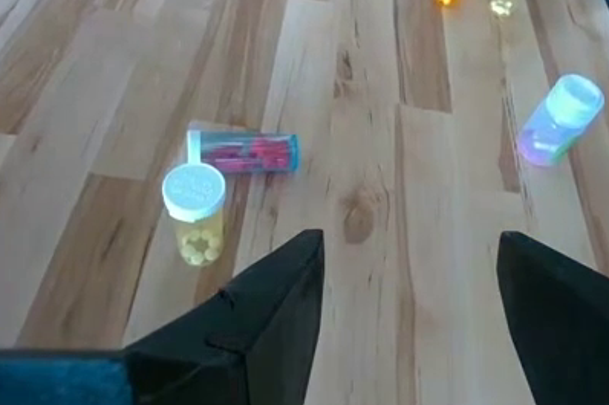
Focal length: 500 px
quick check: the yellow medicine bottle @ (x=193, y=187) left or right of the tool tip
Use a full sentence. The yellow medicine bottle @ (x=193, y=187) is positioned to the gripper's left.
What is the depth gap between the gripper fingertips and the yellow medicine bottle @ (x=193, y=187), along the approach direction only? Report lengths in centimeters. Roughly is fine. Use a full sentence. The yellow medicine bottle @ (x=193, y=187) lies ahead of the gripper tips, along the gripper axis, by 11 cm.
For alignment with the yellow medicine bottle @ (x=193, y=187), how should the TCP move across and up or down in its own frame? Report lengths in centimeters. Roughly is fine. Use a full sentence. Move the gripper 9 cm to the left and 3 cm down.
